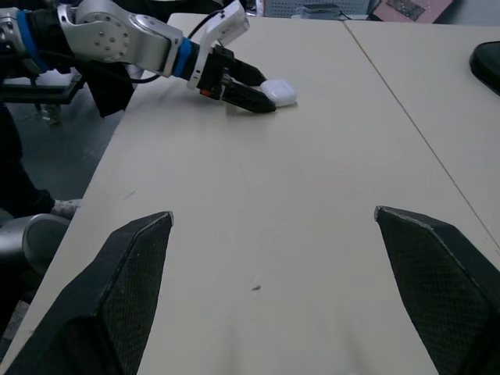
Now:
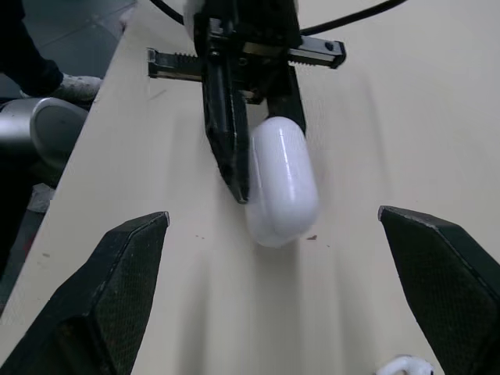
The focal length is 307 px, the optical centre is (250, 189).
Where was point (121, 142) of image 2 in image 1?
[96, 232]
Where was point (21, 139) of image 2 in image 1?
[14, 250]
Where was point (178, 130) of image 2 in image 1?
hidden
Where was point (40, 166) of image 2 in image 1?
[28, 273]
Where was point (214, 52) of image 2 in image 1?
moved
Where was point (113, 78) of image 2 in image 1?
[92, 187]
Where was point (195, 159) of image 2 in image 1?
hidden
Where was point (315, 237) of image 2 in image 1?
[255, 284]
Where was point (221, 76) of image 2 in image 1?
moved
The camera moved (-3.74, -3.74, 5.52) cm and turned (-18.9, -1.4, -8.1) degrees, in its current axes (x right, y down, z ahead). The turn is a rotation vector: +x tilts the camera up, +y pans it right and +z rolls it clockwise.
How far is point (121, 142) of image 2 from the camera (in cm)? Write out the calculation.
Match in image 1: (96, 232)
Lens distortion: small
With the camera's turn undone = (96, 232) rotated by (18.9, 1.4, 8.1) degrees = (105, 108)
Shift in y = 108 - 142 = -34 px
Pixels from centre = 108 - 189 = -81 px
Depth = (focal length × move down - pixels from centre × move ahead) / shift = (307 × (-3.74) - (-81) × 5.52) / (-34) = (-1148.18 - (-447.12)) / (-34) = -701.06 / (-34) = 20.6 cm
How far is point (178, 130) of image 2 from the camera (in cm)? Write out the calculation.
Match in image 1: hidden, so can't triangulate
Depth by eye ≈ 22.1 cm
